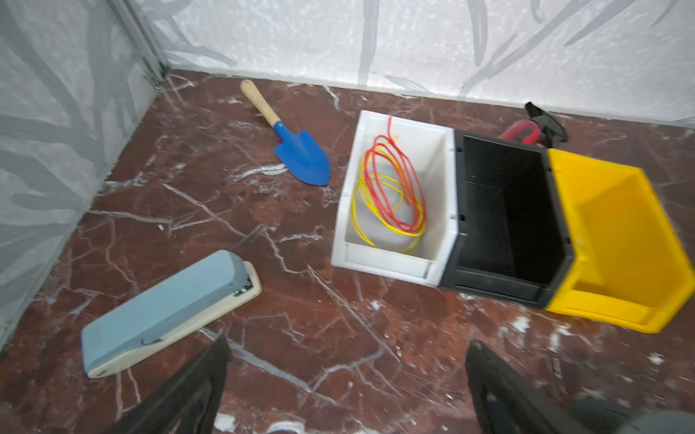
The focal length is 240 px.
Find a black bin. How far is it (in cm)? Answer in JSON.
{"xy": [512, 254], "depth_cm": 32.1}
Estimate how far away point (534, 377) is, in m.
0.264
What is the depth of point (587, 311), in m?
0.265
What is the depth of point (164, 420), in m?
0.064
